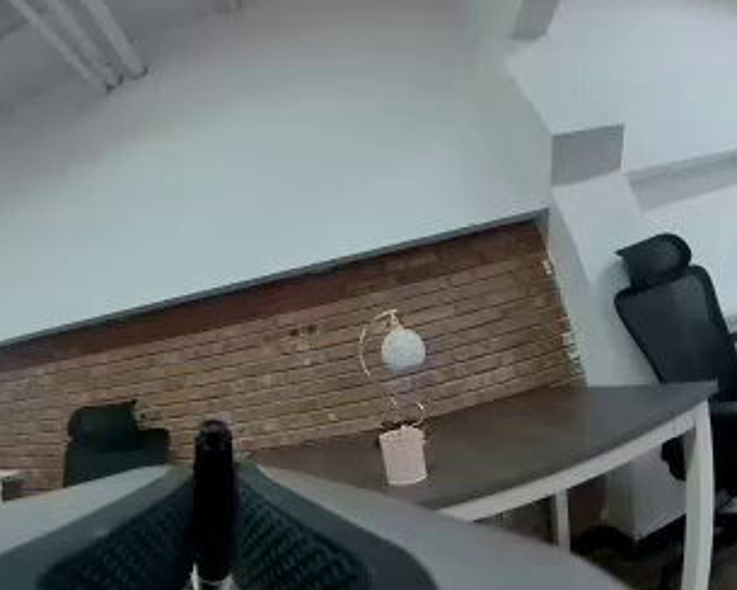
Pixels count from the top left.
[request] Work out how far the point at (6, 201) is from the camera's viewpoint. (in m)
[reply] I'd estimate 1.320 meters.
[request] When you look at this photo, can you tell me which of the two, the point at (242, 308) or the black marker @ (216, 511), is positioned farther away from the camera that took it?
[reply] My answer is the point at (242, 308).
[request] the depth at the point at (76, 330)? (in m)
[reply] The depth is 1.359 meters.
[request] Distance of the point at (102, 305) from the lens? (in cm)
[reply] It's 127.3 centimeters away.
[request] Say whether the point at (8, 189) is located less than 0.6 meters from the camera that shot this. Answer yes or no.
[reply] no
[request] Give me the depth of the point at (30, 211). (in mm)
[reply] I'd say 1327 millimeters.
